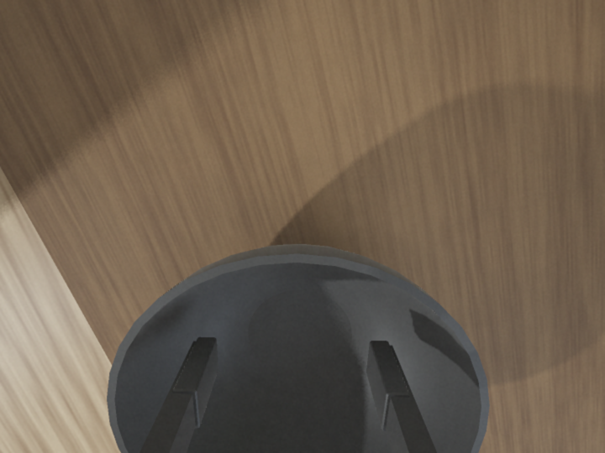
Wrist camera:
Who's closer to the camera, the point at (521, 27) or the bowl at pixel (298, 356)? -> the point at (521, 27)
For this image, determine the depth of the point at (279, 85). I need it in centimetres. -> 14.0 cm
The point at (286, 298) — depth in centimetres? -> 16.8 cm
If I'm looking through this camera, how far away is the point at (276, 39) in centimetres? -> 13.5 cm
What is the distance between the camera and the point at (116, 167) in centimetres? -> 15.2 cm
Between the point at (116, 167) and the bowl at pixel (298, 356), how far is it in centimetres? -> 13.7 cm
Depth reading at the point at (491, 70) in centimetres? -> 13.7 cm
